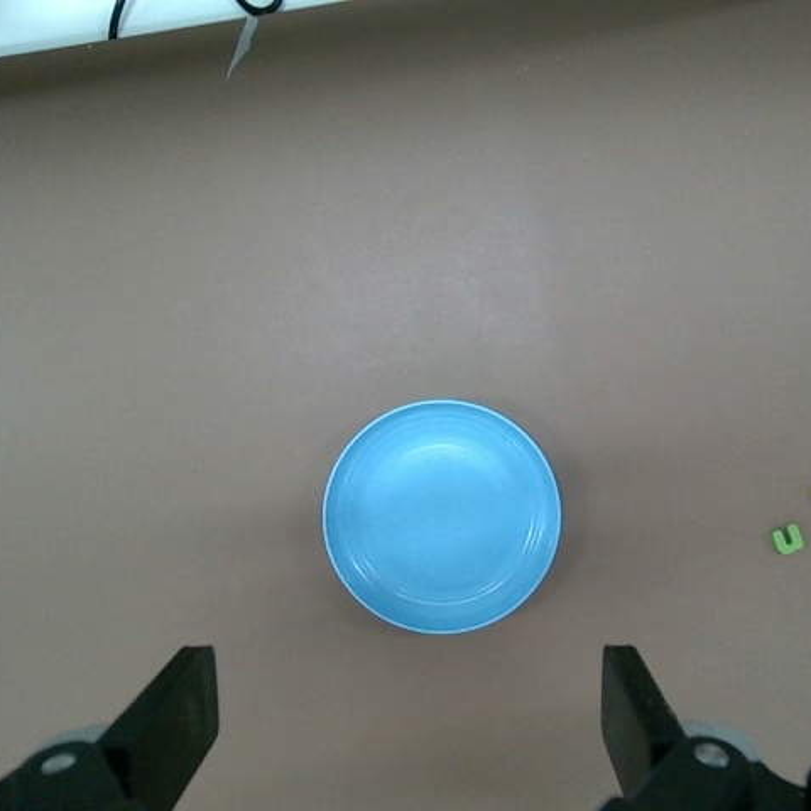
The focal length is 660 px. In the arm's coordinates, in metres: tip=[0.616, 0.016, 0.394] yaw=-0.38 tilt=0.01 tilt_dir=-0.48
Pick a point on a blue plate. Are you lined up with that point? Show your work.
Blue plate: at (440, 516)
Spot straight below the gripper: (437, 444)
Gap right in the image ≈ 0.001 m
Gap up in the image ≈ -0.062 m
Image right, in the arm's axes = (cos(yaw), sin(yaw)) = (cos(-0.38), sin(-0.38)) = (0.929, -0.371)
Image up, in the arm's axes = (-sin(yaw), cos(yaw)) = (0.371, 0.929)
Move = gap right × image right + gap up × image up = 0.001 × (0.929, -0.371) + (-0.062) × (0.371, 0.929) = (-0.022, -0.058) m
Goal = tip + move = (0.616, 0.016) + (-0.022, -0.058) = (0.594, -0.042) m
Distance to move = √((-0.022)² + (-0.058)²) = 0.062 m
Lined up (within 0.02 m)? 0.062 ≥ 0.02, so no
